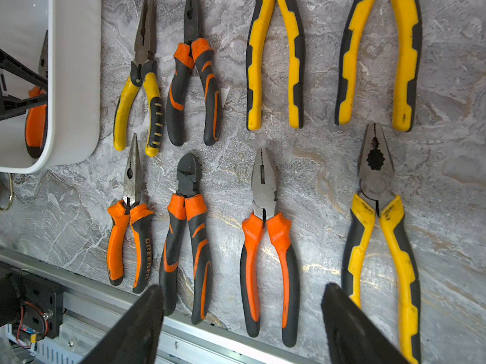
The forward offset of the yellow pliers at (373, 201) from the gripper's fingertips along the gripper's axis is 0.085m.
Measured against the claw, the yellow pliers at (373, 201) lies right.
